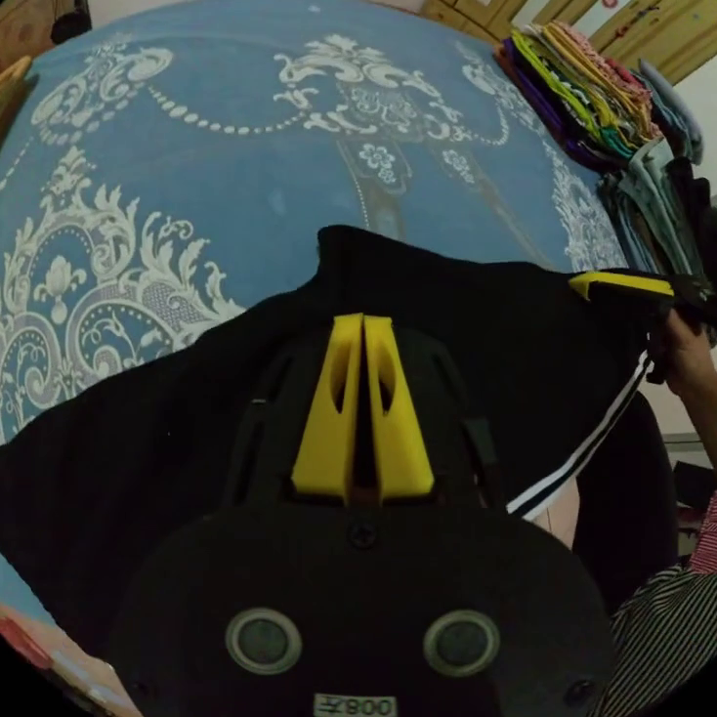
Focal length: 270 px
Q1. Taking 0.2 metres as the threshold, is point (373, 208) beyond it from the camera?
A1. Yep

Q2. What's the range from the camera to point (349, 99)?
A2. 29.1 centimetres

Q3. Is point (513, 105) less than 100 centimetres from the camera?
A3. Yep

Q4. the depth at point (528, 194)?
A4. 38.0 centimetres

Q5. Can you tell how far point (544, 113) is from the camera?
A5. 45.6 centimetres

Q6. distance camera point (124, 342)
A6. 19.5 centimetres

